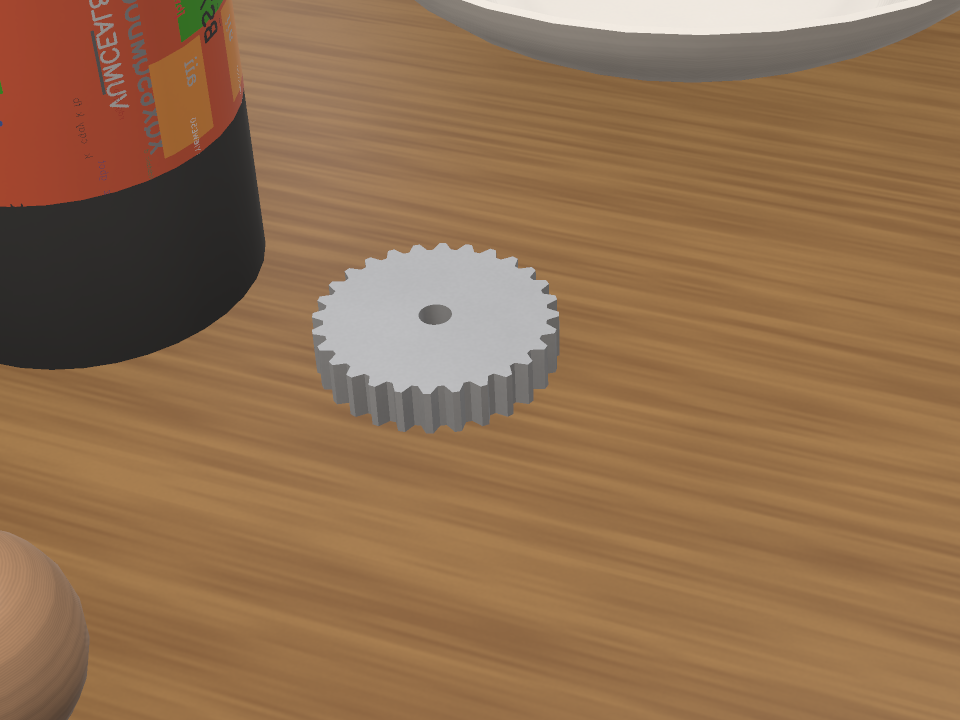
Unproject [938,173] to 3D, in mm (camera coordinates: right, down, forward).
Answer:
(104, -42, 410)

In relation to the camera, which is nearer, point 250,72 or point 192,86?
point 192,86

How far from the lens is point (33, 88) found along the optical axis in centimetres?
32.7

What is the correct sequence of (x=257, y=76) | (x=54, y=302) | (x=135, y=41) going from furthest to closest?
(x=257, y=76), (x=54, y=302), (x=135, y=41)

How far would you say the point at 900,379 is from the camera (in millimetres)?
354

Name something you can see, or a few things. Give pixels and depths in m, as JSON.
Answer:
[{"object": "gear", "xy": [436, 337], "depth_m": 0.354}]

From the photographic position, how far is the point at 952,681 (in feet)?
0.965

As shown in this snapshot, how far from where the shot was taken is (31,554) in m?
0.278

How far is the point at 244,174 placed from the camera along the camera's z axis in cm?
37.5

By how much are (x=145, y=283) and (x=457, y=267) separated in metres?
0.064

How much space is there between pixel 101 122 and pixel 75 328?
4.7cm

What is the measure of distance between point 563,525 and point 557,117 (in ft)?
0.464

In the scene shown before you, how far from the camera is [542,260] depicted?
0.390 m

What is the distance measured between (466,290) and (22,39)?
0.330 ft

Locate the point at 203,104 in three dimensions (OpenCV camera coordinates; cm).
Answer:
(-5.4, -5.0, 35.1)

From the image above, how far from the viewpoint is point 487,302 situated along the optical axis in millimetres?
363

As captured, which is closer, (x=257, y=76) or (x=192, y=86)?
(x=192, y=86)

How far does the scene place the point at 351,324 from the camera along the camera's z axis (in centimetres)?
35.9
